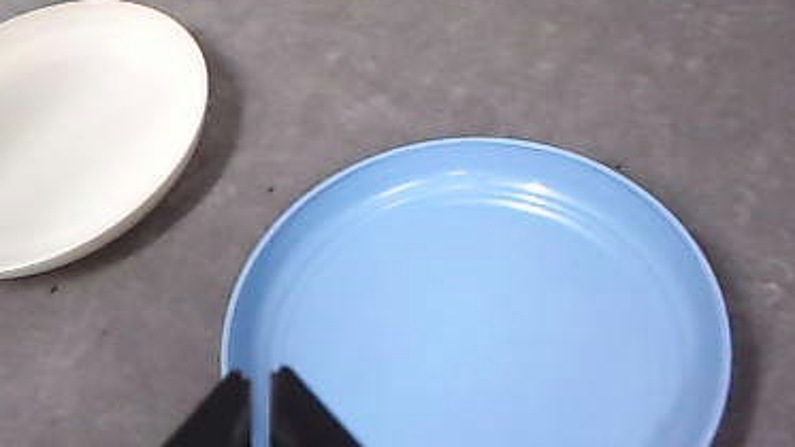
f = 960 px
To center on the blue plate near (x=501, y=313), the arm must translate right.
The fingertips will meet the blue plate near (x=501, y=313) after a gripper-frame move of 10.4 cm to the right, 13.3 cm down and 25.5 cm forward.
